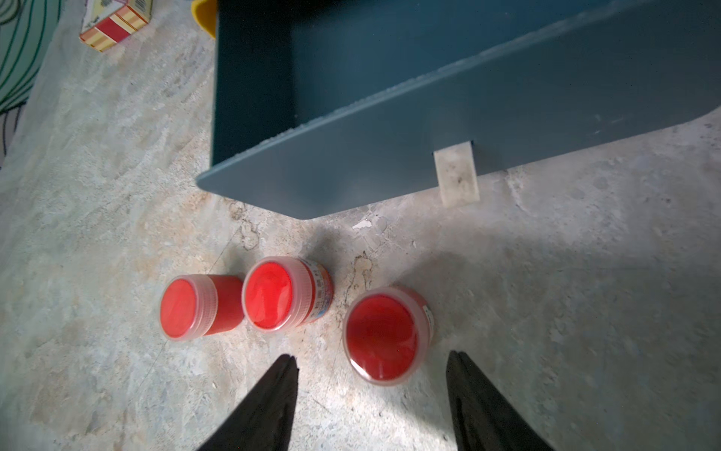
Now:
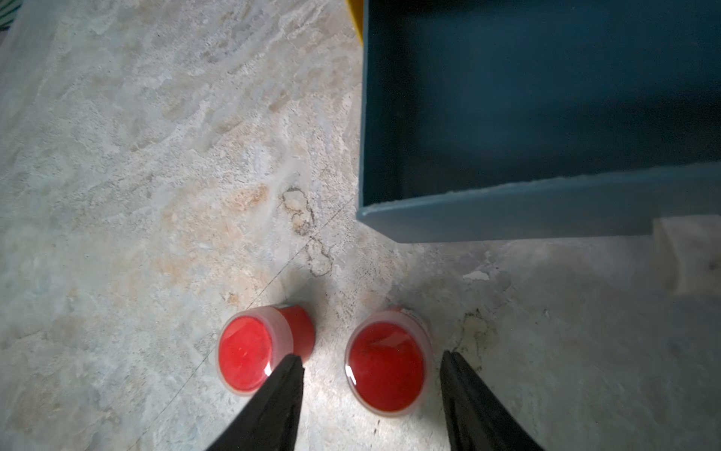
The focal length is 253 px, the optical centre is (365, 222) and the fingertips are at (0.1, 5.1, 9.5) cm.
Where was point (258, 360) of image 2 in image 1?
[186, 312]
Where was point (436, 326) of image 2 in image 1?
[335, 271]
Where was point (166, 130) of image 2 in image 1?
[139, 157]
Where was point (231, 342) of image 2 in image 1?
[168, 302]
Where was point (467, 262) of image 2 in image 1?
[355, 215]
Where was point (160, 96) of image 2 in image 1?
[134, 131]
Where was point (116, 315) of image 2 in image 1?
[106, 313]
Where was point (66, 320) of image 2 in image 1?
[71, 324]
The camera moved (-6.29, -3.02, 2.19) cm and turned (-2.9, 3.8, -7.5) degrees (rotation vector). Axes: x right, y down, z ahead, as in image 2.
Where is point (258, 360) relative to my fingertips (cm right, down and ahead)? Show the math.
Match in image 1: (186, 312)
Lens distortion: small
Without the rotation = (186, 312) rotated by (2.9, -3.8, 7.5) degrees = (152, 276)
Disparity in x = 152 − 258 = -106 px
Pixels from centre = 152 − 365 = -213 px
Depth = (focal length × move right − pixels from centre × move ahead) / disparity = (253 × (-6.29) − (-213) × 2.19) / (-106) = (-1591.37 − (-466.47)) / (-106) = -1124.9 / (-106) = 10.6 cm
Right of the camera ≈ -4.5 cm
Down from the camera ≈ 5.4 cm
Offset = (right, down, depth) − fingertips = (-4.5, 5.4, 10.6) − (0.1, 5.1, 9.5) = (-4.6, 0.3, 1.1) cm
Between the fingers? maybe
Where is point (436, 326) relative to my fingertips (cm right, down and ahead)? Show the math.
Match in image 1: (335, 271)
Lens distortion: small
Without the rotation = (335, 271) rotated by (2.9, -3.8, 7.5) degrees = (313, 253)
Disparity in x = 313 − 436 = -123 px
Pixels from centre = 313 − 365 = -52 px
Depth = (focal length × move right − pixels from centre × move ahead) / disparity = (253 × (-6.29) − (-52) × 2.19) / (-123) = (-1591.37 − (-113.88)) / (-123) = -1477.49 / (-123) = 12.0 cm
Right of the camera ≈ 3.4 cm
Down from the camera ≈ 4.6 cm
Offset = (right, down, depth) − fingertips = (3.4, 4.6, 12.0) − (0.1, 5.1, 9.5) = (3.3, -0.5, 2.5) cm
Between the fingers? no
